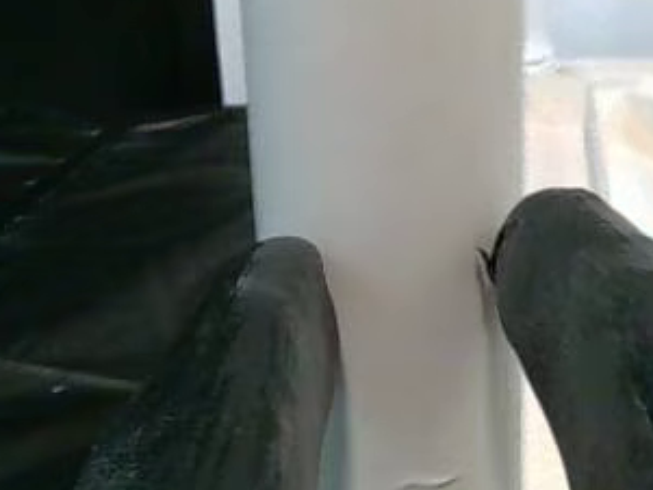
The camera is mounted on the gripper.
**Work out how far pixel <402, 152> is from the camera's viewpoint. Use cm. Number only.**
9.8

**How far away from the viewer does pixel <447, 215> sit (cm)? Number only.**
10.1

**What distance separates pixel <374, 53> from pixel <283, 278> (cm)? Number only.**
2.7

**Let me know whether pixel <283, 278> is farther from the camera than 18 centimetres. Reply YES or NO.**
NO.

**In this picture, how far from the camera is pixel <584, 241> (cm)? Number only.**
8.2

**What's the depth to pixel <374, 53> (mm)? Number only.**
94

